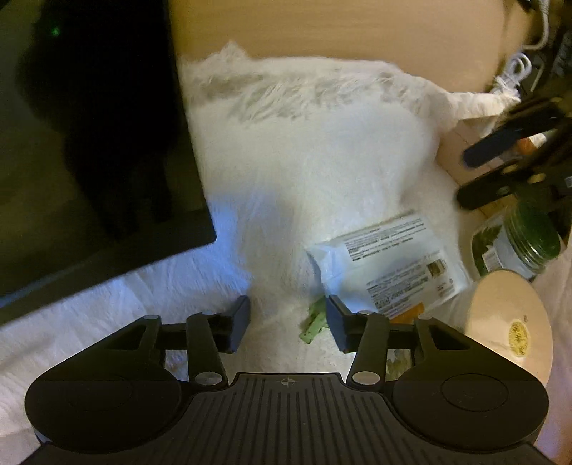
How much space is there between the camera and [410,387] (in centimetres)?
5.3

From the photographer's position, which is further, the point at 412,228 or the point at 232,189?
the point at 412,228

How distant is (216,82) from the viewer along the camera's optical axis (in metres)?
0.137

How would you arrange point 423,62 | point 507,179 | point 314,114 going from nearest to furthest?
1. point 507,179
2. point 314,114
3. point 423,62

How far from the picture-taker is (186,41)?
0.134 meters

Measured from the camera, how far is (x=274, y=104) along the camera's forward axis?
0.161m

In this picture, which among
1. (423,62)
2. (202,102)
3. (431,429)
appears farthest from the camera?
(423,62)

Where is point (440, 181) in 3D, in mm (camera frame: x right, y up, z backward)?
(173, 69, -268)

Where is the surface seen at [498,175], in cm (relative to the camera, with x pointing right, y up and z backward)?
(11.3, 3.6, -11.0)

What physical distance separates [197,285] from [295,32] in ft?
0.659

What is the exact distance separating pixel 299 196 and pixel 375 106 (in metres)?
0.108

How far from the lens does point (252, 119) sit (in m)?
0.158

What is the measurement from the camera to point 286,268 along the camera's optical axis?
171 mm

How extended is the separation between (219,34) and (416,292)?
0.794 feet

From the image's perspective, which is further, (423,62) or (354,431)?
(423,62)

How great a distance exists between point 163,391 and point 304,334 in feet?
0.399

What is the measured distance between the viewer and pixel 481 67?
0.947 feet

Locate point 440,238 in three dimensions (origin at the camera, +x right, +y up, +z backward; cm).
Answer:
(14.1, 0.2, -22.4)

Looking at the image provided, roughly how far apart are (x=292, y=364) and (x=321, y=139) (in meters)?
0.152

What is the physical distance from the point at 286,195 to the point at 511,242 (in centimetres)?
18.2

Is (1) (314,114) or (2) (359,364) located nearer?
(2) (359,364)

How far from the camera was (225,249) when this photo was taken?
0.505 ft

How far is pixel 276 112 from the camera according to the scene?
0.164m
